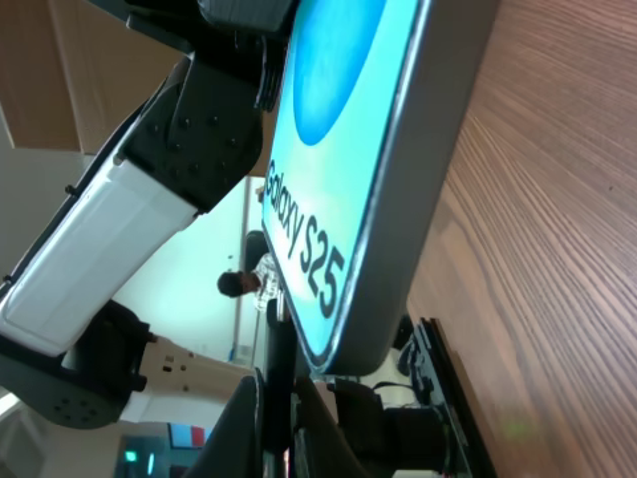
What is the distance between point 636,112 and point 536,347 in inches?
7.71

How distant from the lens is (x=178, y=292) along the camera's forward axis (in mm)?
3301

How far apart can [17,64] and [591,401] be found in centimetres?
94.1

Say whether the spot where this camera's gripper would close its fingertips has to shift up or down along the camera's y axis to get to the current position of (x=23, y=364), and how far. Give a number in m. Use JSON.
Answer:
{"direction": "down", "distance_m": 0.054}

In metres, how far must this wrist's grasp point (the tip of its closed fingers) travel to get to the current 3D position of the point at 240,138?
0.147

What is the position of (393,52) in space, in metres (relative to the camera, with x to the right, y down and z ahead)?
(0.007, -0.019, 0.044)

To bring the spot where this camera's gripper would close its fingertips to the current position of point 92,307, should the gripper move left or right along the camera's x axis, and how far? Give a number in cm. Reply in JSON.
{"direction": "left", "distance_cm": 14.4}

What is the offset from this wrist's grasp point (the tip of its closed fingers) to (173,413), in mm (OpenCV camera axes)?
(-117, 117, 268)

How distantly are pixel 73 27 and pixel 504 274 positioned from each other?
2.491ft

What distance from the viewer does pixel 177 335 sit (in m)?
3.589

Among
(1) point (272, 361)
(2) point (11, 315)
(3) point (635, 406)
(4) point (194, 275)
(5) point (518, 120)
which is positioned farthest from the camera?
(4) point (194, 275)

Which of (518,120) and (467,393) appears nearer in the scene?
(518,120)

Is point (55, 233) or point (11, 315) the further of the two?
point (11, 315)

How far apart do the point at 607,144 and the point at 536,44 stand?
13.5cm

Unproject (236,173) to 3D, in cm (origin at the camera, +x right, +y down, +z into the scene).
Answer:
(-4.3, -3.4, 22.3)

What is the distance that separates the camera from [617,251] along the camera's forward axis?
31.4cm

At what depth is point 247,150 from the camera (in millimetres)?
215

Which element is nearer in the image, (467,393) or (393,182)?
(393,182)

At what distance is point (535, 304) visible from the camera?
39.0 cm

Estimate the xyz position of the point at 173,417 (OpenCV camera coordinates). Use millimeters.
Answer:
(-128, 156, 366)

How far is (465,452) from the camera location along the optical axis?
439 millimetres

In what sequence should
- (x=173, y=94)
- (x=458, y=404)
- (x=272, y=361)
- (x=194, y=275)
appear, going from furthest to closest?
(x=194, y=275) > (x=458, y=404) > (x=173, y=94) > (x=272, y=361)

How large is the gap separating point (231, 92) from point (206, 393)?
274 mm

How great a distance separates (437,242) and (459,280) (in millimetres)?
77

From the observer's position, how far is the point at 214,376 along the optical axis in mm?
386

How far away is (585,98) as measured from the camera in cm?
34.9

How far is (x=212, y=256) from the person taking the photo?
3.110m
